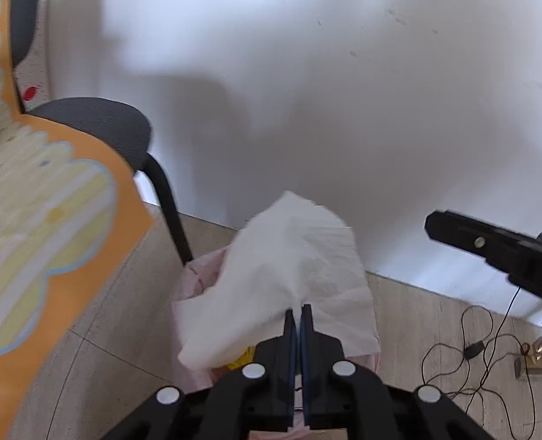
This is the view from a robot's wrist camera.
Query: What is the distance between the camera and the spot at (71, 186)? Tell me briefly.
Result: About 0.167 meters.
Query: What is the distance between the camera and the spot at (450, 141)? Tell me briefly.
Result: About 0.445 meters.
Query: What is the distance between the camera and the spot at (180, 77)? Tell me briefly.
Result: About 0.509 meters.
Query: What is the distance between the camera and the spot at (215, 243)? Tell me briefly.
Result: About 0.751 meters.
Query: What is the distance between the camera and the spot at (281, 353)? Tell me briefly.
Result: About 0.080 meters.
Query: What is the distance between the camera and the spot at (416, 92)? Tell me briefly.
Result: About 0.410 meters.
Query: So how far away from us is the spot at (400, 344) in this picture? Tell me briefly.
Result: 0.622 meters.
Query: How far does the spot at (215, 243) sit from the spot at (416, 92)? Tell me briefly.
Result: Around 0.620 meters, point to point.
